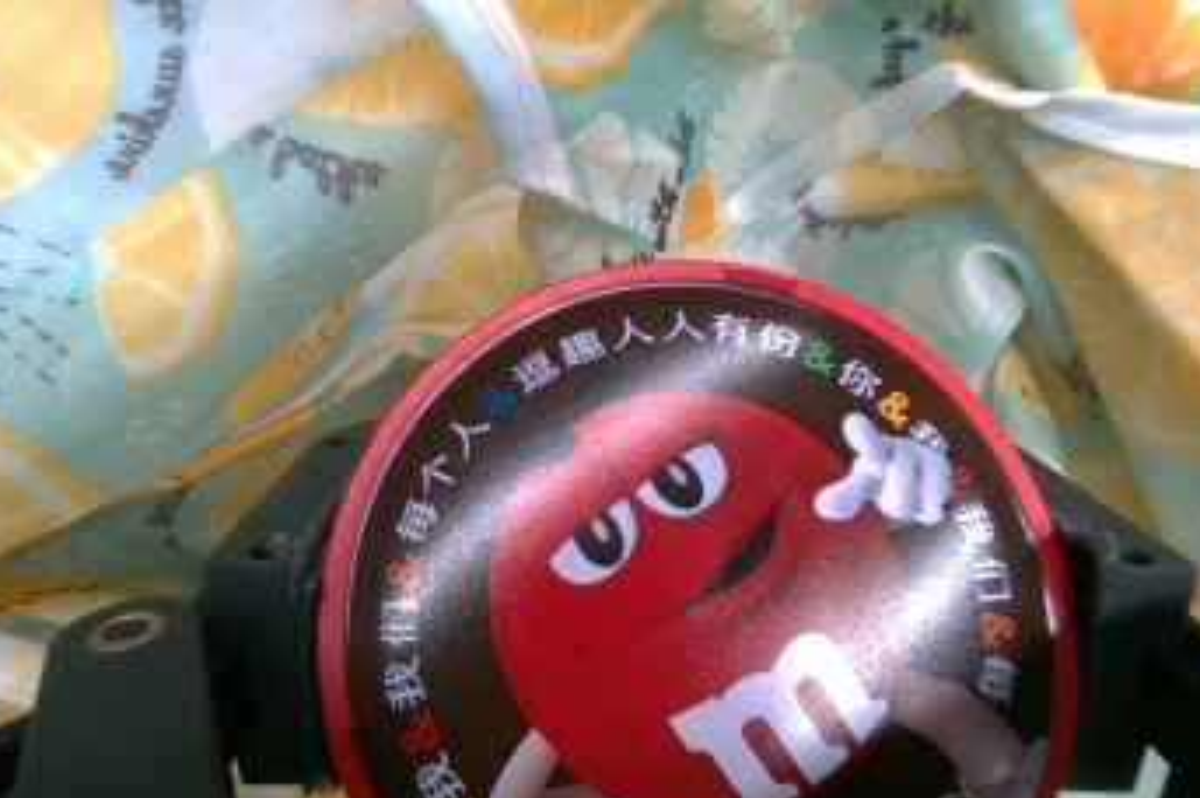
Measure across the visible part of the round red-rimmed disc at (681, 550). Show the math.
Actual size: about 6.7 cm
Edges: (329, 552), (1057, 548)
Size in pixels = sqrt((1057 - 329)^2 + (552 - 548)^2) = 728 px
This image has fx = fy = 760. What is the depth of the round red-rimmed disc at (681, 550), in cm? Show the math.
Depth = focal length * actual size / size in pixels = 760 * 6.7 / 728 = 7.0 cm
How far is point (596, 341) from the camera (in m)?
0.071
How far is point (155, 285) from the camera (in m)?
0.091
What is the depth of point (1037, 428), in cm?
12.8
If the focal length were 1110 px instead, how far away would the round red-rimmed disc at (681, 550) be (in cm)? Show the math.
Depth = focal length * actual size / size in pixels = 1110 * 6.7 / 728 = 10.2 cm
